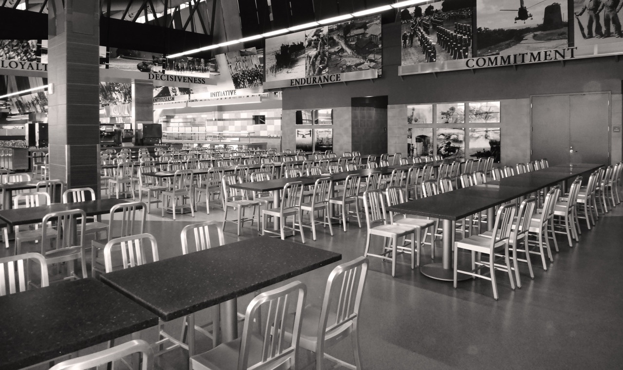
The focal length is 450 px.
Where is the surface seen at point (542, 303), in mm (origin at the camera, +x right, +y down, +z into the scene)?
(1920, 981, 3775)

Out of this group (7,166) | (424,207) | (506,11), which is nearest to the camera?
(424,207)

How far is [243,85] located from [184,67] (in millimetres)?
3751

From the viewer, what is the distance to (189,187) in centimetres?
802

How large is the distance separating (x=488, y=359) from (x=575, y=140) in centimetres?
1021

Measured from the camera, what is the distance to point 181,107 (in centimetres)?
2488

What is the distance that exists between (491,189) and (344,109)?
9.77 meters

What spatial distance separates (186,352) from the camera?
2932mm

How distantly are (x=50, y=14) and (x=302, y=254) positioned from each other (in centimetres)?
655

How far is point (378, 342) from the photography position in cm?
305

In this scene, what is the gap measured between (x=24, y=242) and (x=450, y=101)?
1081 centimetres

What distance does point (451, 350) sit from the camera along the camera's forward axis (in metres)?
2.93

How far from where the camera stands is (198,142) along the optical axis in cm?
2323

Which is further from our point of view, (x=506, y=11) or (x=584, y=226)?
(x=506, y=11)

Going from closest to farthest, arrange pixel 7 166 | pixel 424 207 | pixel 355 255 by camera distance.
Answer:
pixel 424 207
pixel 355 255
pixel 7 166

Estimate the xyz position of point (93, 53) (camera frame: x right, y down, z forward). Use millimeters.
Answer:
(-3259, -1965, 6777)

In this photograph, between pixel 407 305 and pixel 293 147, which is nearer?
pixel 407 305

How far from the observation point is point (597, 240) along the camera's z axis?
5.93 meters

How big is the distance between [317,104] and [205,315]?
1289 cm

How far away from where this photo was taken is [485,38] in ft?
38.8

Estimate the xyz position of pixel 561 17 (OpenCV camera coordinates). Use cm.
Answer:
(596, -399, 1083)

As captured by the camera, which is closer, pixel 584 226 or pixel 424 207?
pixel 424 207

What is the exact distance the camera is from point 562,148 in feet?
37.3
